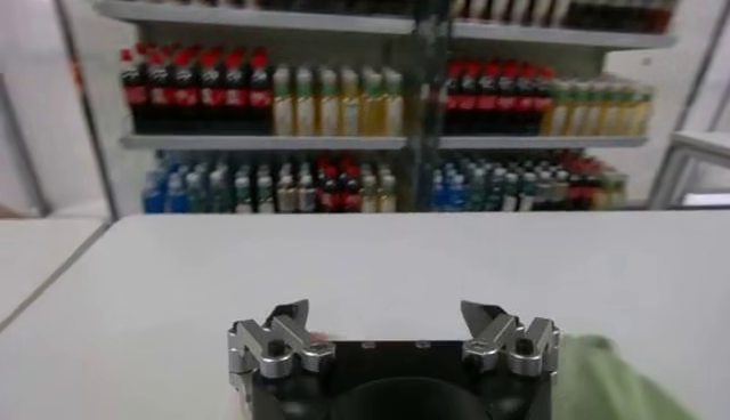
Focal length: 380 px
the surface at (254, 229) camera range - 52 cm
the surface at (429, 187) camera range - 132 cm
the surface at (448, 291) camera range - 43 cm
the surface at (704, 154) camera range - 120 cm
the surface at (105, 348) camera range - 33 cm
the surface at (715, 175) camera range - 241 cm
